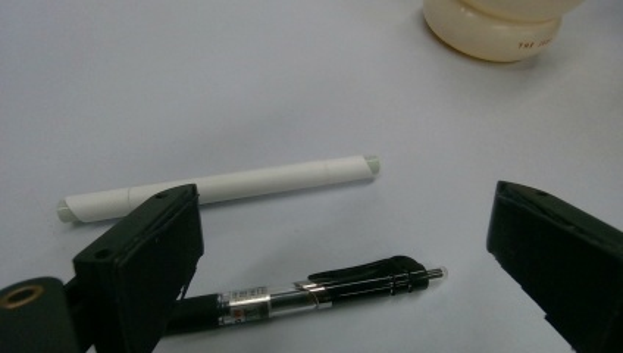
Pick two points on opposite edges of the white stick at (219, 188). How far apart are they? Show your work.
Physical size ≈ 14.9 cm
Endpoints: (57, 212), (380, 165)
Size in the image = √((380 - 57)² + (212 - 165)²) = 326 px
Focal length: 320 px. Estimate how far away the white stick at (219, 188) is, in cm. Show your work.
Depth = focal length · physical size / size in the image = 320 · 14.9 / 326 = 14.6 cm
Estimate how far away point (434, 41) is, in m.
0.251
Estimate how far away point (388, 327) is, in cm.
13.2
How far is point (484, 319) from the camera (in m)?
0.137
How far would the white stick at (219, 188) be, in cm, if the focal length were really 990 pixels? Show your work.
Depth = focal length · physical size / size in the image = 990 · 14.9 / 326 = 45.2 cm
